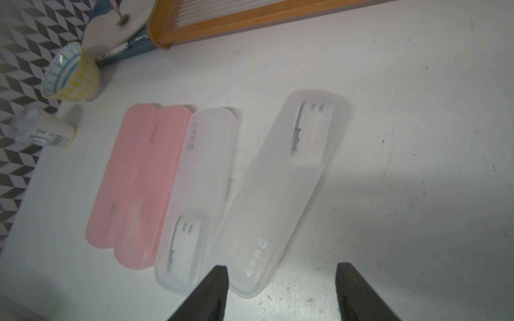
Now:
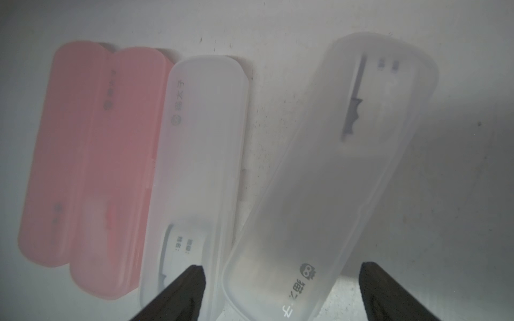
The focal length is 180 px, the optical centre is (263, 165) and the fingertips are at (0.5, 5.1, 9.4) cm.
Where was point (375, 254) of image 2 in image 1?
[315, 235]
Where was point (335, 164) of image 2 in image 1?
[286, 170]
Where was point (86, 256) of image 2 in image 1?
[125, 239]
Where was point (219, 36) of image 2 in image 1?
[222, 95]
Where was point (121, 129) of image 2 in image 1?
[157, 154]
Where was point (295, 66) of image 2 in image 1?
[264, 110]
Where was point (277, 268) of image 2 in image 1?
[244, 241]
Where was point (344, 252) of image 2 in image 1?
[289, 229]
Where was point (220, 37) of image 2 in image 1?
[223, 95]
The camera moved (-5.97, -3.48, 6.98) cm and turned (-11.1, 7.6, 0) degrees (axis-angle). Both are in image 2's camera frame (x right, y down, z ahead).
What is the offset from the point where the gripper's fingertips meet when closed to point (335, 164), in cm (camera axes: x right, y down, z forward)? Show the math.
In image 1: (286, 170)
Lens distortion: small
With the camera's turn undone = (286, 170) rotated by (11.1, -7.6, 0) degrees = (262, 135)
Disparity in x = 262 - 335 = -73 px
Pixels from centre = 262 - 263 = -1 px
Depth = (focal length * move right - pixels from centre * move ahead) / disparity = (180 * (-5.97) - (-1) * 6.98) / (-73) = (-1074.6 - (-6.98)) / (-73) = -1067.62 / (-73) = 14.6 cm
Right of the camera = (x - centre x) * depth / focal length = (335 - 263) * 14.6 / 180 = 5.8 cm
Down from the camera = (y - centre y) * depth / focal length = (164 - 165) * 14.6 / 180 = -0.1 cm
Offset = (right, down, depth) - fingertips = (5.8, -0.1, 14.6) - (0.5, 5.1, 9.4) = (5.3, -5.2, 5.2) cm
Between the fingers? no
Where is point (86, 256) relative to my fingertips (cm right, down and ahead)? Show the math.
In image 1: (125, 239)
Lens distortion: small
With the camera's turn undone = (125, 239) rotated by (11.1, -7.6, 0) degrees = (93, 207)
Disparity in y = 207 - 256 = -49 px
Pixels from centre = 207 - 165 = 42 px
Depth = (focal length * move down - pixels from centre * move ahead) / disparity = (180 * (-3.48) - 42 * 6.98) / (-49) = (-626.4 - 293.16) / (-49) = -919.56 / (-49) = 18.8 cm
Right of the camera ~ -18.7 cm
Down from the camera ~ 8.9 cm
Offset = (right, down, depth) - fingertips = (-18.7, 8.9, 18.8) - (0.5, 5.1, 9.4) = (-19.2, 3.8, 9.4) cm
Between the fingers? no
